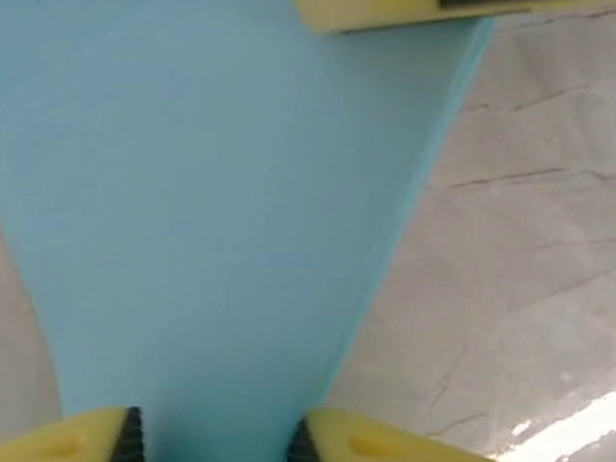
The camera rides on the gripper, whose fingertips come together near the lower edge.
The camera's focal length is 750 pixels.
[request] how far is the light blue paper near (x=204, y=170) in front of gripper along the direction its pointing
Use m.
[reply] 0.029 meters
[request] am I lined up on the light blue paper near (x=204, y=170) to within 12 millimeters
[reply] No
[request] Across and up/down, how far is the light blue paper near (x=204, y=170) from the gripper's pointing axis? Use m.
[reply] Left 0.001 meters / up 0.024 meters
